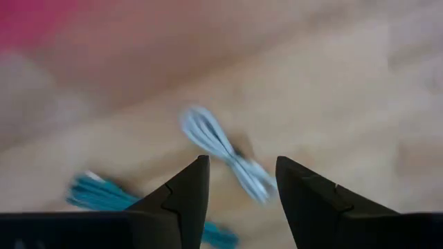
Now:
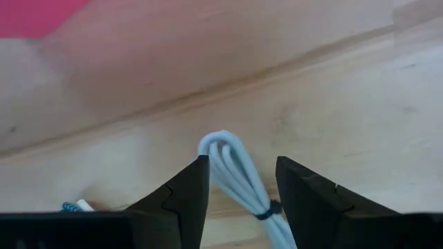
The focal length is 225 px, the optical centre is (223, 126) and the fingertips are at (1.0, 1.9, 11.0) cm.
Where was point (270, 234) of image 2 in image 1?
[239, 177]
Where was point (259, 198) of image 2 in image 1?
[225, 148]
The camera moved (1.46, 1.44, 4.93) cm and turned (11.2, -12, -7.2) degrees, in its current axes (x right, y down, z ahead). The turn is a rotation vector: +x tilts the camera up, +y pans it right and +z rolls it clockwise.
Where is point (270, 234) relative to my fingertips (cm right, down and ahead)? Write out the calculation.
Same point in image 1: (239, 177)
Lens distortion: too large to triangulate
Depth by eye ≈ 13.9 cm
Right of the camera = (x − centre x) × depth / focal length = (270 − 223) × 13.9 / 225 = 2.9 cm
Down from the camera = (y − centre y) × depth / focal length = (234 − 126) × 13.9 / 225 = 6.7 cm
Offset = (right, down, depth) − fingertips = (2.9, 6.7, 13.9) − (1.0, 1.9, 11.0) = (1.9, 4.8, 2.9) cm
Would the fingertips close on that exact spot? no
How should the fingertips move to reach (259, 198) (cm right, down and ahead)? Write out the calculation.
Same point in image 1: (225, 148)
Lens distortion: small
Without the rotation = (225, 148) rotated by (-11.2, 12, 7.2) degrees = (268, 198)
Shift in x = 268 − 259 = 9 px, too small to triangulate
Depth by eye ≈ 13.1 cm
Right of the camera = (x − centre x) × depth / focal length = (259 − 223) × 13.1 / 225 = 2.1 cm
Down from the camera = (y − centre y) × depth / focal length = (198 − 126) × 13.1 / 225 = 4.2 cm
Offset = (right, down, depth) − fingertips = (2.1, 4.2, 13.1) − (1.0, 1.9, 11.0) = (1.1, 2.3, 2.1) cm
Would the fingertips close on that exact spot? no
